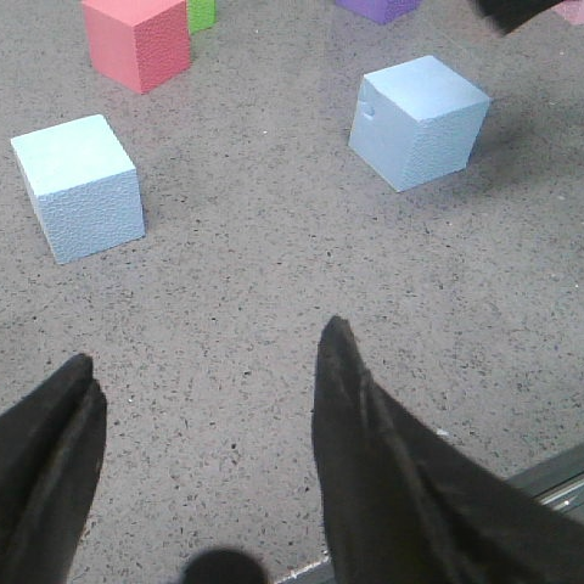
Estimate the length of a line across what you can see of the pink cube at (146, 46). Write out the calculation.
Real span ≈ 8.4 cm
Edges: (89, 46), (189, 46)
Apparent span = 189 − 89 = 100 px
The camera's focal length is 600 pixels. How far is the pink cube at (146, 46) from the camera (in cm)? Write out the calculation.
Depth = focal length × real span / apparent span = 600 × 8.4 / 100 = 50.4 cm
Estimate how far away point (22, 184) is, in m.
0.428
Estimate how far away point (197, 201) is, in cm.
41.4
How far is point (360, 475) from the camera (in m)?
0.095
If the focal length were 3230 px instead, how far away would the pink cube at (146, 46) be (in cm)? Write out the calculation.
Depth = focal length × real span / apparent span = 3230 × 8.4 / 100 = 271.3 cm
